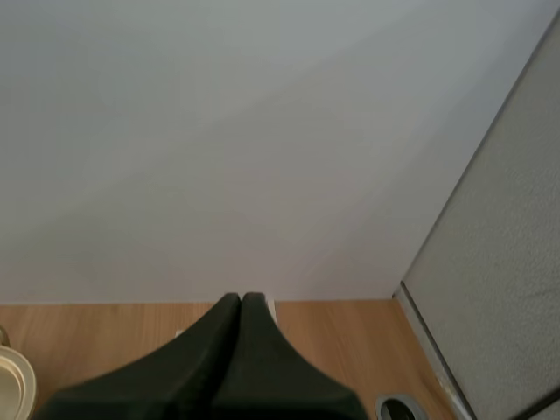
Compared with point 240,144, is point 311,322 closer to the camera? nope
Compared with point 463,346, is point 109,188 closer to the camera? yep
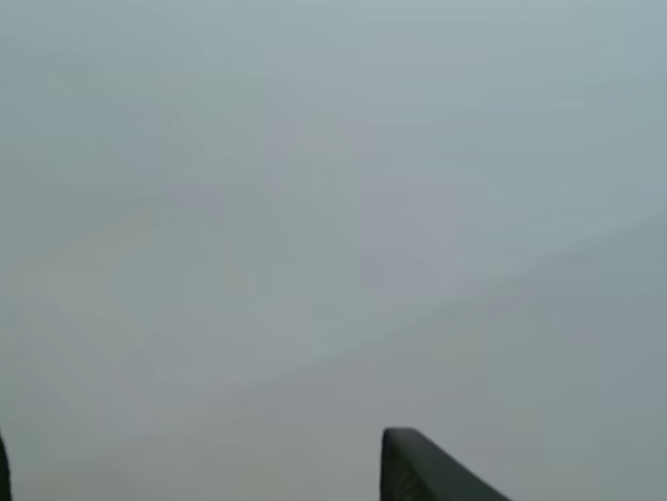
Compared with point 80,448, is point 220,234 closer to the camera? yep
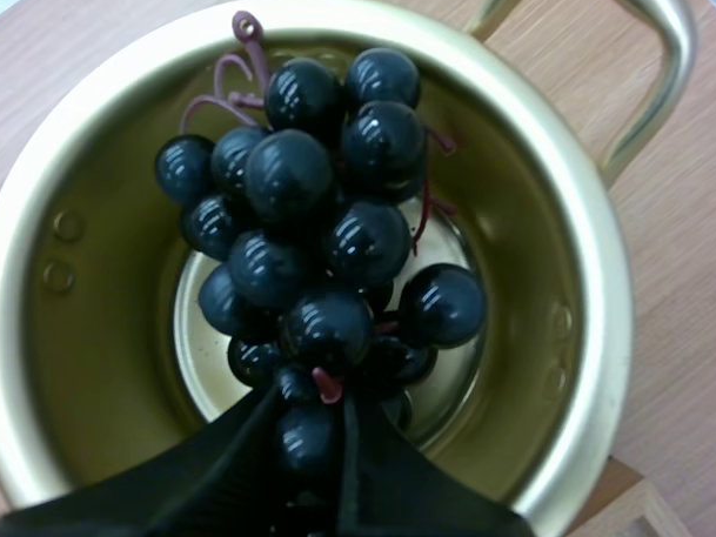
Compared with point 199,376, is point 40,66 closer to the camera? nope
